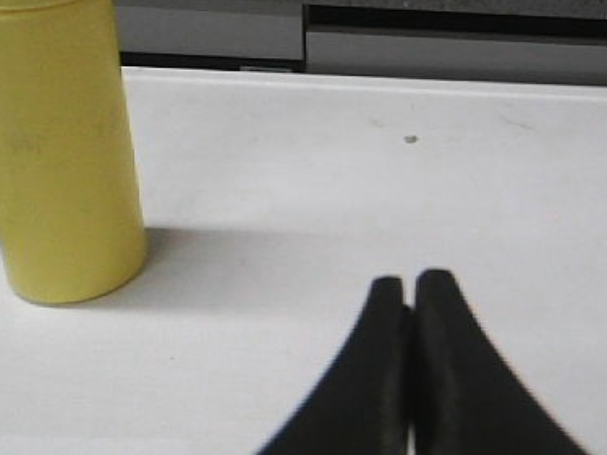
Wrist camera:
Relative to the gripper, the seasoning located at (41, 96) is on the left.
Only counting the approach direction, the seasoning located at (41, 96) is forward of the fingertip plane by 19.4 cm.
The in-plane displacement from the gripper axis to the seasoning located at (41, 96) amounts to 14.7 cm left and 3.0 cm down.
